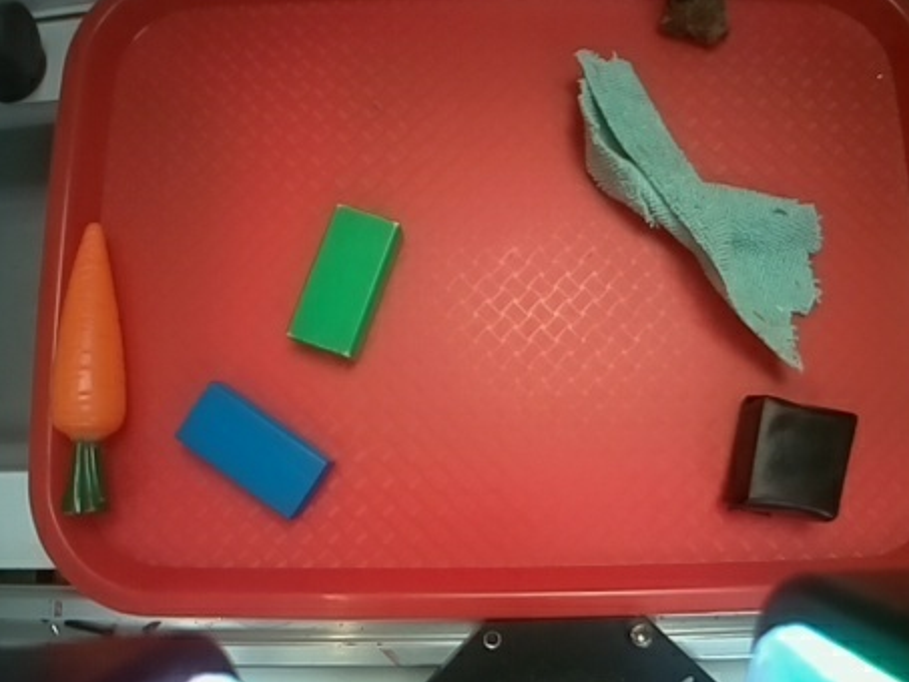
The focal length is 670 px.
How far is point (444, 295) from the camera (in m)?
0.286
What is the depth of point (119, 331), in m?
0.279
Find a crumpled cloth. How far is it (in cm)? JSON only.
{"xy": [705, 219], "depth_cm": 27.6}
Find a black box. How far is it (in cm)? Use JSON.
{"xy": [789, 456], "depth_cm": 26.7}
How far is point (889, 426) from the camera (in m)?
0.284
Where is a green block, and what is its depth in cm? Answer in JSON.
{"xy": [346, 279], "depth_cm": 27.5}
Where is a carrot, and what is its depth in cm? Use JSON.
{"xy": [85, 348], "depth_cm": 26.9}
